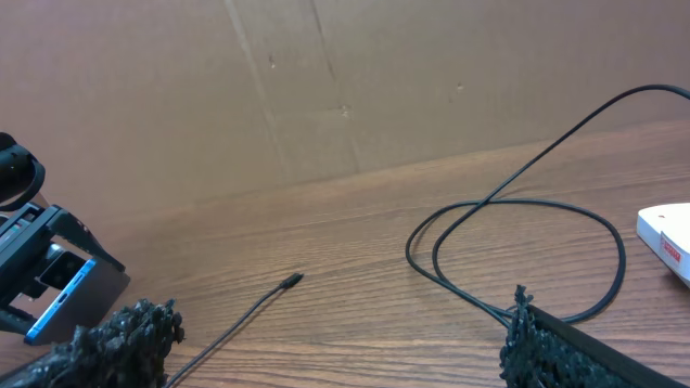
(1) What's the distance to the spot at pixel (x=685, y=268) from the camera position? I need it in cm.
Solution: 26.3 cm
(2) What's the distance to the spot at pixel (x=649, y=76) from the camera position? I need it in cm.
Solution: 49.7 cm
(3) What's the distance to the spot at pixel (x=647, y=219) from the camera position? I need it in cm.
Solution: 31.2 cm
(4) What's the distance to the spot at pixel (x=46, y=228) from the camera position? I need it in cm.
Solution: 33.3 cm
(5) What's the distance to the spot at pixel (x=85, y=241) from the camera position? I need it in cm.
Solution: 34.6 cm
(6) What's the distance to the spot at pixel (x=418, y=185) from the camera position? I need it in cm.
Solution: 54.8 cm
